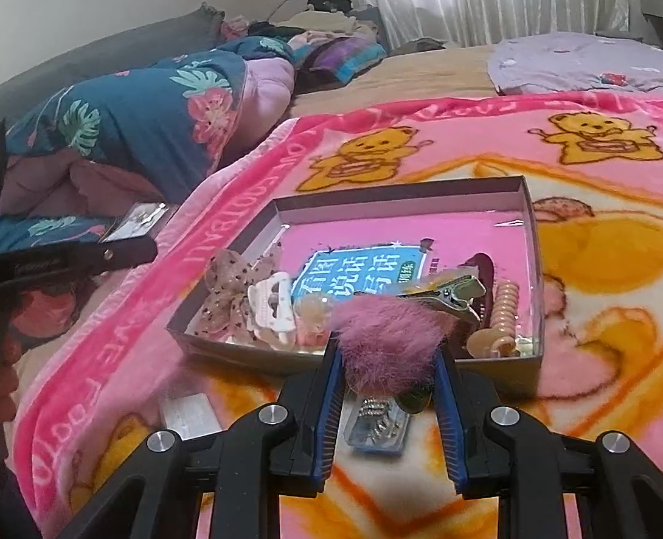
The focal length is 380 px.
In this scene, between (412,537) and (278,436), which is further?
(412,537)

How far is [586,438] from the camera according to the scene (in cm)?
16.0

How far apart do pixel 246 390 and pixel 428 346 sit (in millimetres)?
206

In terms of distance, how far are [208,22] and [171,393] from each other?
2132mm

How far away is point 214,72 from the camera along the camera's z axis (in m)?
0.666

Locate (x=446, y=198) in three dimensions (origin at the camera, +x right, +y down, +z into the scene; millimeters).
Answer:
(121, -75, 376)

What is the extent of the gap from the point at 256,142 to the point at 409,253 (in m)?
0.661

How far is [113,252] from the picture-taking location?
19.8cm

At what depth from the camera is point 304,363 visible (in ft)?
0.806

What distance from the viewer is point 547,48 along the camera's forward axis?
1.002 m

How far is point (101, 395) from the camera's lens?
1.066ft

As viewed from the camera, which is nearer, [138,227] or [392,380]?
[392,380]

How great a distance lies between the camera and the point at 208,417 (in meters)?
0.254

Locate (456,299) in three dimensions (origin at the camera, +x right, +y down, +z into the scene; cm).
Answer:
(8.1, 2.0, 23.3)

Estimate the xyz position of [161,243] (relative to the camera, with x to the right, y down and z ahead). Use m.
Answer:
(-0.273, -0.039, 0.551)

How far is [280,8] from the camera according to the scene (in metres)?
2.308

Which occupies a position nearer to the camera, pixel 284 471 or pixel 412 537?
pixel 284 471

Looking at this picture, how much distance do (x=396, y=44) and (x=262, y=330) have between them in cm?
269.2

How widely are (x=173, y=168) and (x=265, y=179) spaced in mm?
165

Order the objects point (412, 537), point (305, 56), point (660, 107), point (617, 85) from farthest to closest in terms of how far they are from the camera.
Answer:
1. point (305, 56)
2. point (617, 85)
3. point (660, 107)
4. point (412, 537)

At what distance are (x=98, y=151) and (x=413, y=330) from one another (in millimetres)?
604

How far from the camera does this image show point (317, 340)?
0.281m

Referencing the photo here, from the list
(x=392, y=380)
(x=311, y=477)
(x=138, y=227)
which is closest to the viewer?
(x=311, y=477)
